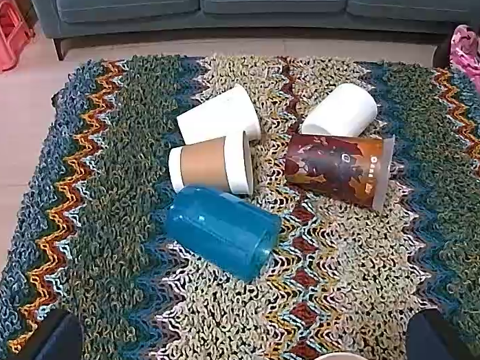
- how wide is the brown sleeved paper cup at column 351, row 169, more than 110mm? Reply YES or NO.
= NO
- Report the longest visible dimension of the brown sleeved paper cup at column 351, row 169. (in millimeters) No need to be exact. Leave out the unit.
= 112
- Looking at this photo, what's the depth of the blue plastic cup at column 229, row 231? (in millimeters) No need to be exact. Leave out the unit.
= 387
